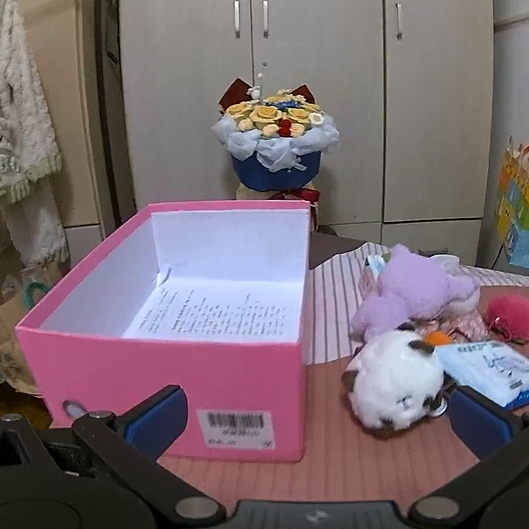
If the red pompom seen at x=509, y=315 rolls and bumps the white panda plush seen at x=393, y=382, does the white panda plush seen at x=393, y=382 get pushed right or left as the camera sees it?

left

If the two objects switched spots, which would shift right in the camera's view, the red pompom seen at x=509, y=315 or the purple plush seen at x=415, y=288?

the purple plush

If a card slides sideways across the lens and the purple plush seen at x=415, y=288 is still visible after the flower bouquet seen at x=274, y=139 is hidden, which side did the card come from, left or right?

left

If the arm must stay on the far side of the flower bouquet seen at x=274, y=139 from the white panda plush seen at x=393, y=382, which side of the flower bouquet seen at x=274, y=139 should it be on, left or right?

left

